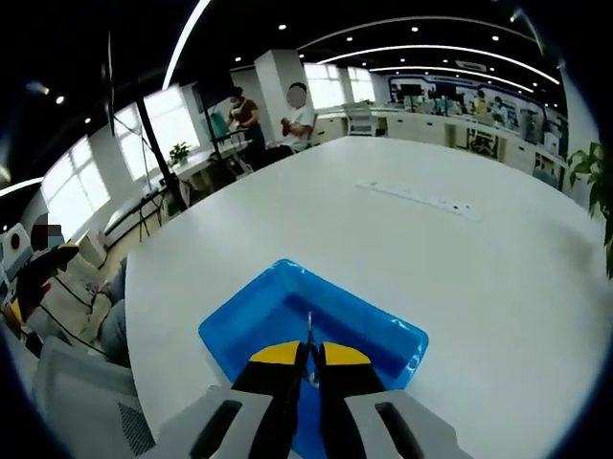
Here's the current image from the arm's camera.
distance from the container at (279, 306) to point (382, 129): 118.3in
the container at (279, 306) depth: 8.8in
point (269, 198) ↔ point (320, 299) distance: 14.1in
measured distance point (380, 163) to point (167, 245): 25.3in
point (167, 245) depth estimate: 16.7in
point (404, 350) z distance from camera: 5.5in
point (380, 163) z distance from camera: 21.8in
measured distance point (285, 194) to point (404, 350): 17.0in
